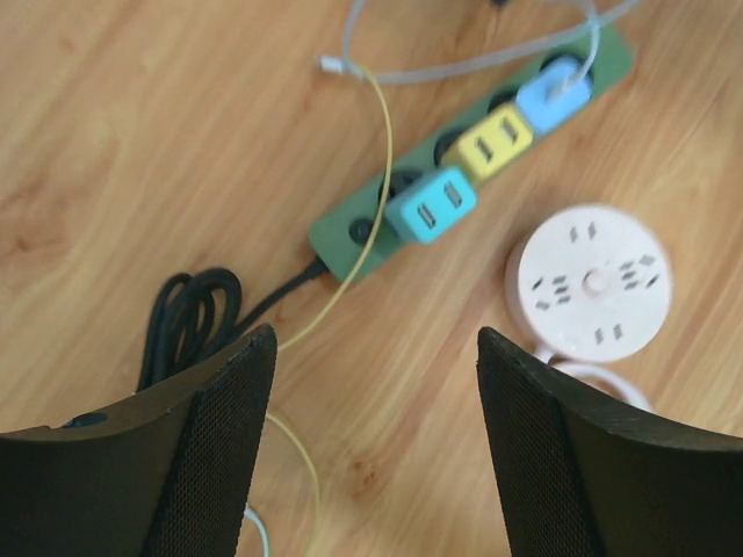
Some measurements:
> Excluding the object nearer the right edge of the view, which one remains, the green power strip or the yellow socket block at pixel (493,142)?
the green power strip
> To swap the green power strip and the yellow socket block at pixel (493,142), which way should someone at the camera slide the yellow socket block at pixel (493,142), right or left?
left
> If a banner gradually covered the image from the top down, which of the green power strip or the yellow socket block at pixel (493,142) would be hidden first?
the yellow socket block
